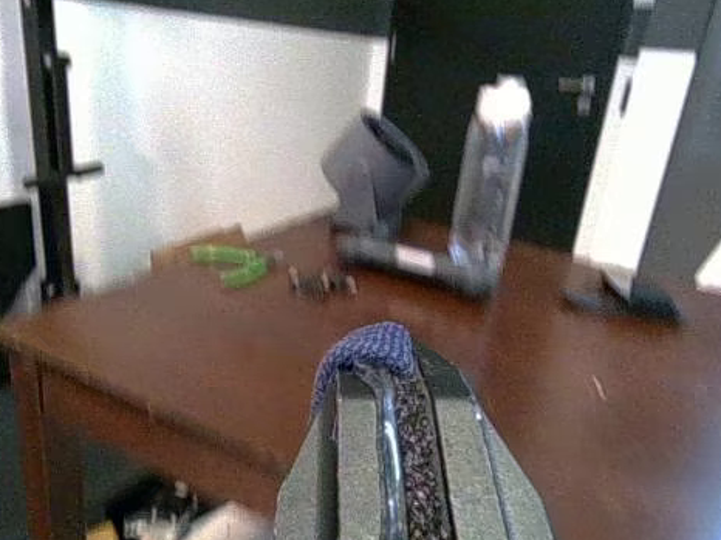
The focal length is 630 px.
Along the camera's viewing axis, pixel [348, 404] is 84 millimeters out.
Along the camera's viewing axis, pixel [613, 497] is 419 millimeters out.
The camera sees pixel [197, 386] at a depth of 488 millimeters.
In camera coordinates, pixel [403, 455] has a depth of 80 millimeters.
